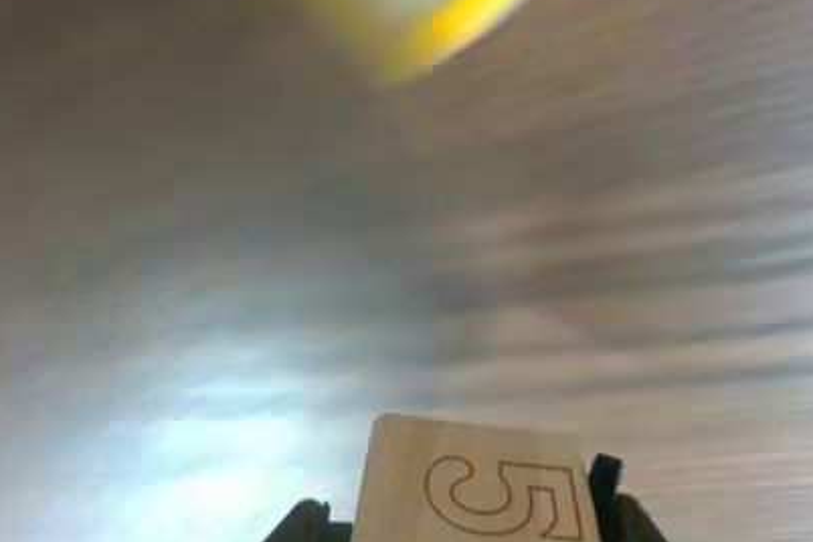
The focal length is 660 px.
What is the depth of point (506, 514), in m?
0.072
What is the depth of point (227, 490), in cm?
15.9
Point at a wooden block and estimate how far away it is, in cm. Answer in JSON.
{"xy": [476, 534], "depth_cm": 6.9}
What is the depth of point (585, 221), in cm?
10.7
